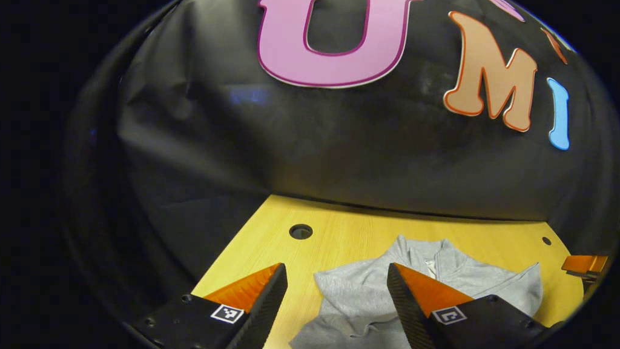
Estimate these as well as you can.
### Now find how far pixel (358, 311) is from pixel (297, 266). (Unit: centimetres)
15.2

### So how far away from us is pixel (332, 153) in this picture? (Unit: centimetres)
36.2

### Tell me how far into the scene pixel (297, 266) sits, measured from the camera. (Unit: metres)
0.330

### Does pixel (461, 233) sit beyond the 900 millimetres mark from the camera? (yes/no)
No

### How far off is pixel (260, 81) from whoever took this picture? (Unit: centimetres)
30.4

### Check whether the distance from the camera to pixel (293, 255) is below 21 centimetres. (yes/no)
No

